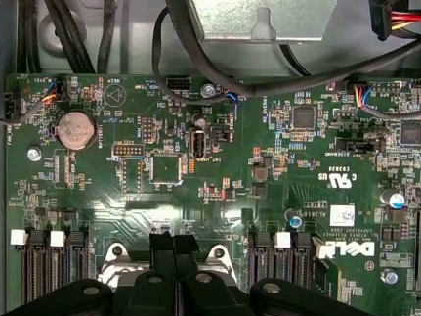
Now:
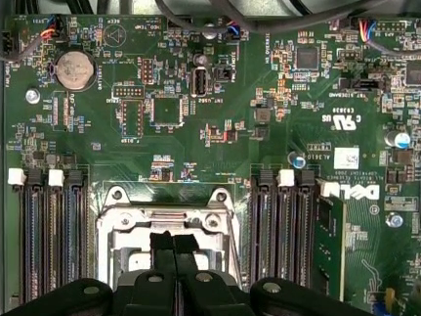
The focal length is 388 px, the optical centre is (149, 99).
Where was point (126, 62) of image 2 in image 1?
[126, 121]
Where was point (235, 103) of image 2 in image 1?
[233, 162]
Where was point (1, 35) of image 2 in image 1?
[3, 98]
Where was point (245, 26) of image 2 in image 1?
[243, 92]
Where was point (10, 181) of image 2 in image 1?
[12, 241]
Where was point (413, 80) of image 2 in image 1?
[408, 140]
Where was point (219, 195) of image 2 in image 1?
[217, 251]
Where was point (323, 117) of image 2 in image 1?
[320, 176]
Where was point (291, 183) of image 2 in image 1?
[287, 245]
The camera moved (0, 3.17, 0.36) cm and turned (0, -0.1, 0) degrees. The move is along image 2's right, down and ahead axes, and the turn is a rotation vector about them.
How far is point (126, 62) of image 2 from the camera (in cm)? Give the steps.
Same point in image 1: (126, 121)
Lens distortion: small
With the camera's turn undone = (126, 121) rotated by (0, 0.1, 0) degrees = (127, 121)
Parallax in y = 121 - 62 = 59 px
Pixels from centre = 121 - 99 = 22 px
Depth = (focal length × move down - pixels from centre × move ahead) / parallax = (388 × 3.17 - 22 × 0.36) / 59 = (1229.96 - 7.92) / 59 = 1222.04 / 59 = 20.7 cm
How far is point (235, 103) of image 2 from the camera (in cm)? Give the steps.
Same point in image 1: (233, 162)
Lens distortion: small
With the camera's turn undone = (233, 162) rotated by (0, 0.1, 0) degrees = (234, 162)
Parallax in y = 162 - 103 = 59 px
Pixels from centre = 162 - 99 = 63 px
Depth = (focal length × move down - pixels from centre × move ahead) / parallax = (388 × 3.17 - 63 × 0.36) / 59 = (1229.96 - 22.68) / 59 = 1207.28 / 59 = 20.5 cm
